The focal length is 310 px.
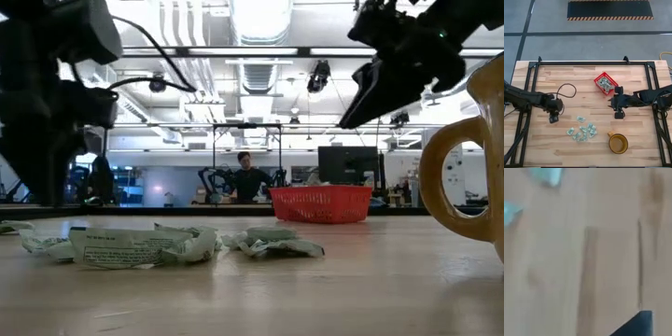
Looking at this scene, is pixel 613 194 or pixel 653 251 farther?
pixel 613 194

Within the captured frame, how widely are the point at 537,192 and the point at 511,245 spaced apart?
5.1 cm

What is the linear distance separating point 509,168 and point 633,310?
0.509ft

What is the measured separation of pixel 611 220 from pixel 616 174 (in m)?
0.049

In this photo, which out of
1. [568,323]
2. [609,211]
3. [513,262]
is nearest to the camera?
[568,323]

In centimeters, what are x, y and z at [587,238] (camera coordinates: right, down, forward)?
(0.1, -1.1, 25.7)

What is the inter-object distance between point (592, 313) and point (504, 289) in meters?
0.062

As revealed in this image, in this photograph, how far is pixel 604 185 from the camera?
281mm

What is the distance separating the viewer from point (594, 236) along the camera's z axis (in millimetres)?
258

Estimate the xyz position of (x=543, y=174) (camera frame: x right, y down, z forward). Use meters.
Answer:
(-0.033, -0.062, 0.276)

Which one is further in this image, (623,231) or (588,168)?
(588,168)

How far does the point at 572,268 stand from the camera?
0.804 ft

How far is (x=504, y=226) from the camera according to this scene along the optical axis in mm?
259

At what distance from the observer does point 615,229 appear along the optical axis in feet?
0.857

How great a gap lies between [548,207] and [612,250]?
0.062m

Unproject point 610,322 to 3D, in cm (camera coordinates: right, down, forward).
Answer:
(1.6, 5.0, 22.6)

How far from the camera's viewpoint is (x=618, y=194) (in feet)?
0.909

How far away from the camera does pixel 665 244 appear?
0.256 m

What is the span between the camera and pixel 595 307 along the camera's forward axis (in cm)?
23.1

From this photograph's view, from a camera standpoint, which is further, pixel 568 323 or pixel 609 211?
pixel 609 211

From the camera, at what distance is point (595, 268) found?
245mm

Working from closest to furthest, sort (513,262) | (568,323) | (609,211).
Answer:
1. (568,323)
2. (513,262)
3. (609,211)

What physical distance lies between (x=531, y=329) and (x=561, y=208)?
0.099 metres
